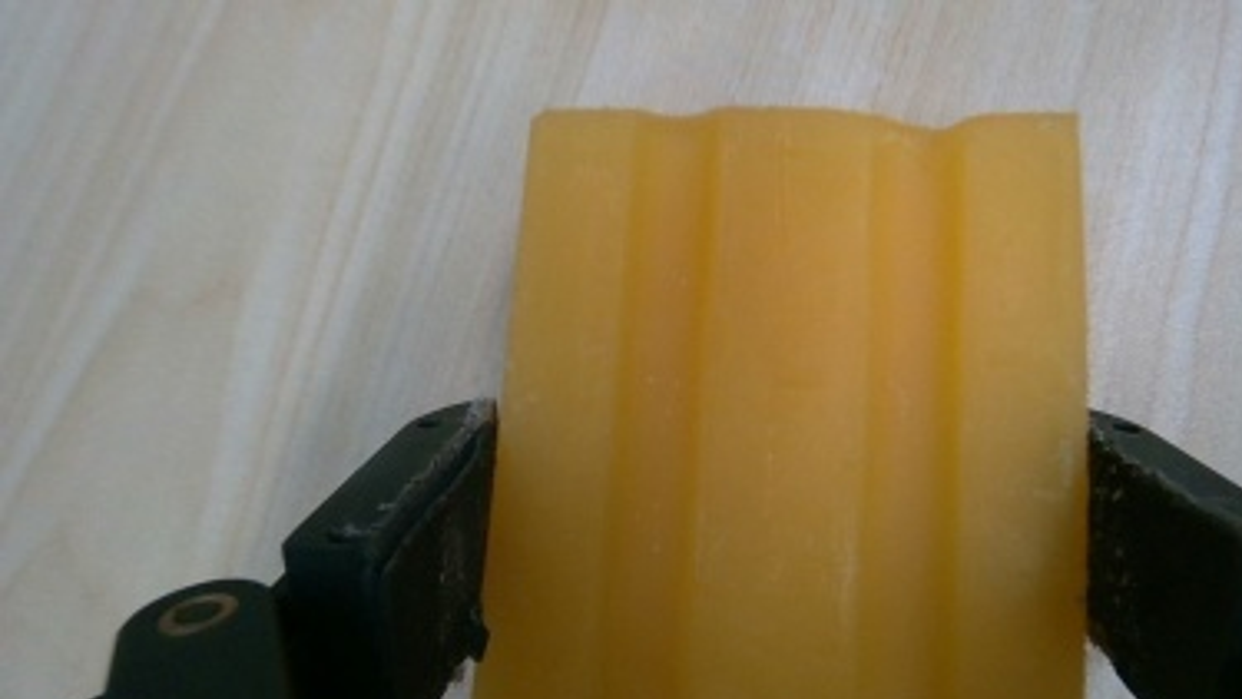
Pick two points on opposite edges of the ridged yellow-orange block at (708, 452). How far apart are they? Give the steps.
Actual size ≈ 6.3 cm
Edge pixels: (501, 452), (1081, 452)
Size in pixels = 1081 − 501 = 580 px
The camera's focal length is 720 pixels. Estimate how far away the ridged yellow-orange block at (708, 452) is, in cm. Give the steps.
Depth = focal length × actual size ÷ size in pixels = 720 × 6.3 ÷ 580 = 7.8 cm
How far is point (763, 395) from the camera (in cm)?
7.7
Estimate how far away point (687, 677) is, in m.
0.074
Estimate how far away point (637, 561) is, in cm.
7.6
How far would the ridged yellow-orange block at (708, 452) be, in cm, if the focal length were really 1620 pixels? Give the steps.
Depth = focal length × actual size ÷ size in pixels = 1620 × 6.3 ÷ 580 = 17.6 cm
